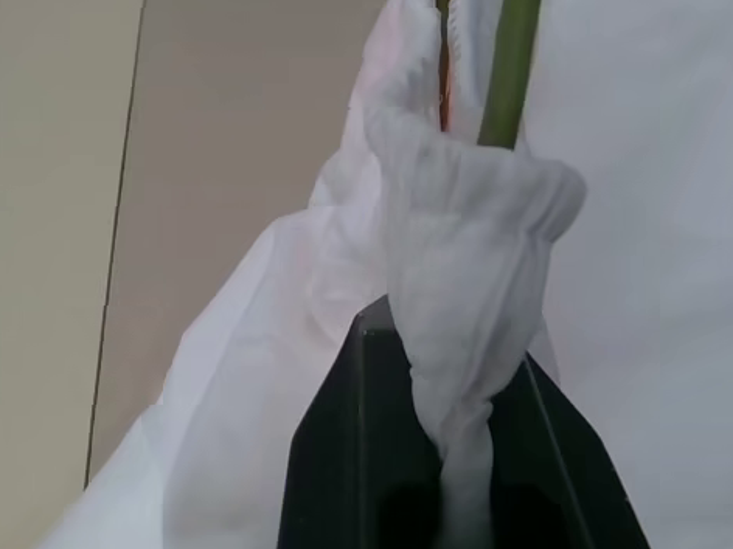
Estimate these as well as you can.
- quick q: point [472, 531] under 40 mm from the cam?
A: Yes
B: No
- B
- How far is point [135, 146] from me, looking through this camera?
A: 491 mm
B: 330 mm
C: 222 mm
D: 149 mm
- B
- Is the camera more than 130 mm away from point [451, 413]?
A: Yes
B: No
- B
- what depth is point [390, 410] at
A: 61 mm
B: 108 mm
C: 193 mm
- A
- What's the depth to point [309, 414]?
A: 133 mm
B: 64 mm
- B
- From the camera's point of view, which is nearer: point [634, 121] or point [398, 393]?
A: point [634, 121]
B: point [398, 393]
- B
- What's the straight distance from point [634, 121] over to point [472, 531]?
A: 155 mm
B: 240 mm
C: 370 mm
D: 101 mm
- B
